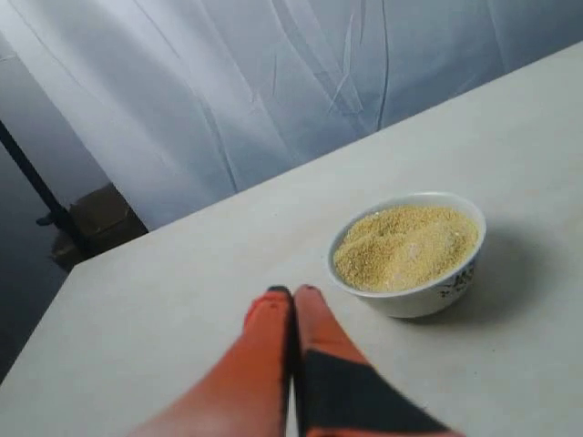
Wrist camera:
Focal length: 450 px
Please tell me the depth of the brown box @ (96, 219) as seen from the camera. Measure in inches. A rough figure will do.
35
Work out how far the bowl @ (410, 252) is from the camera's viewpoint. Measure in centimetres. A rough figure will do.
36
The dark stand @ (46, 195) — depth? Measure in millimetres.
853
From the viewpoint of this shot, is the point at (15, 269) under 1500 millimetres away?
Yep
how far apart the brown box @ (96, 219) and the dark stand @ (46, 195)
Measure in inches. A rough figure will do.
4
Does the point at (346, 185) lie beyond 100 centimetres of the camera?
Nope
